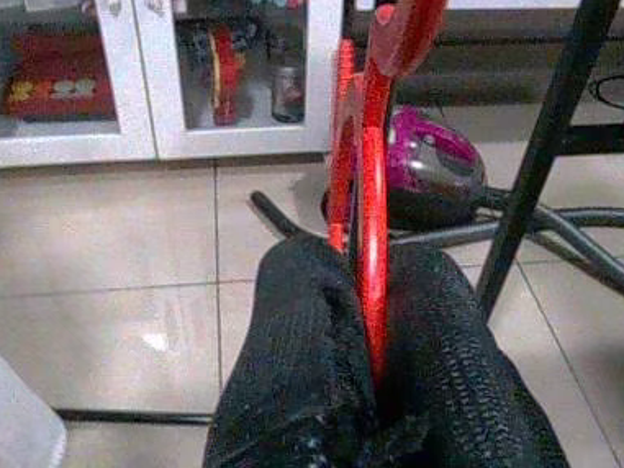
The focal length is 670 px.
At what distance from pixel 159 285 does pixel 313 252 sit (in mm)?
1085

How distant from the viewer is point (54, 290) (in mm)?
1123

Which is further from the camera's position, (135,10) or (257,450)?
(135,10)

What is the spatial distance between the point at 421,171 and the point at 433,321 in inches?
43.34

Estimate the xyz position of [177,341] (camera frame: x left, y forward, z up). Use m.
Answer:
(0.212, 1.042, -0.168)

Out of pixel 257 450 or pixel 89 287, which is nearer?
pixel 257 450

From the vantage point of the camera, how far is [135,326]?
3.494 feet

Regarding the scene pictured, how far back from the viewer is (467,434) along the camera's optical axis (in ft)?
0.196

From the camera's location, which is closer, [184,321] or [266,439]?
[266,439]

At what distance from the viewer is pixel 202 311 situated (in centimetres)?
108.7

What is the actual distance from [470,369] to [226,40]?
1233 mm

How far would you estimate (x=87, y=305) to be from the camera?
1.098 m

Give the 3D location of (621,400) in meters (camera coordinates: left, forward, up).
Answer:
(-0.462, 0.985, -0.248)

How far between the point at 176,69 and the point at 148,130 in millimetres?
147

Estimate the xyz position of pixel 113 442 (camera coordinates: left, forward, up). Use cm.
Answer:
(27.3, 90.9, -28.7)

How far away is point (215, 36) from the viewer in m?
1.215

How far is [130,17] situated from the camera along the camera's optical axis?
1.101 m

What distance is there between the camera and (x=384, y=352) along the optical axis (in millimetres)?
74

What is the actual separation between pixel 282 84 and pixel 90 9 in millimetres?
367

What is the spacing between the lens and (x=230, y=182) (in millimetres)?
1336

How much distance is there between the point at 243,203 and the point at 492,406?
1.239m
